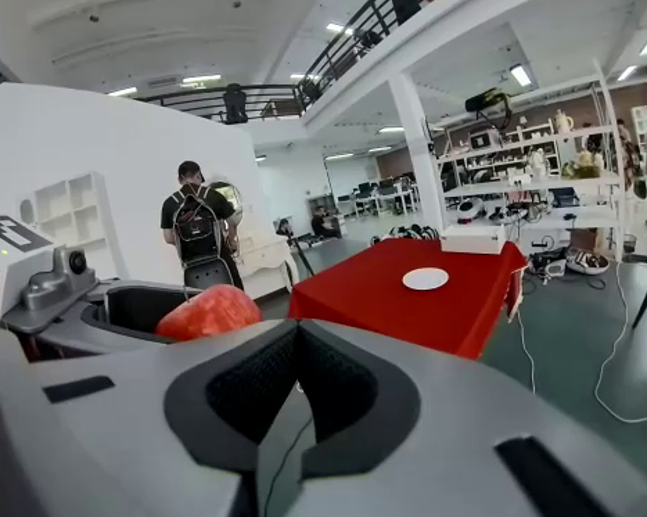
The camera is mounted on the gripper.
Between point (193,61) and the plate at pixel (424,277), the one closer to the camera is the plate at pixel (424,277).
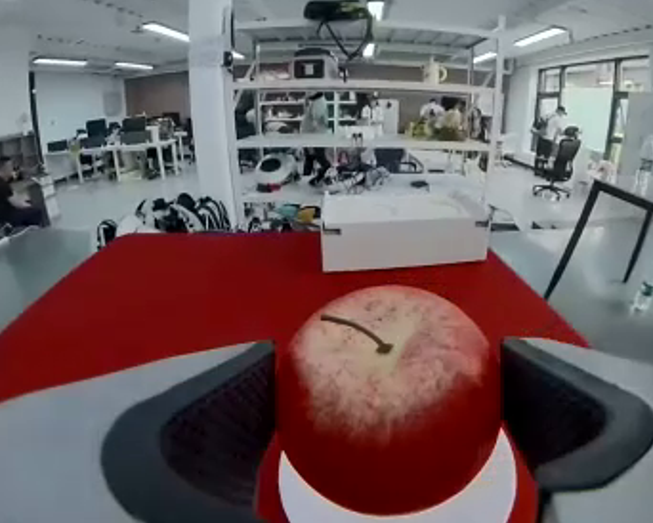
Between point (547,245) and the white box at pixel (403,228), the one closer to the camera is the white box at pixel (403,228).
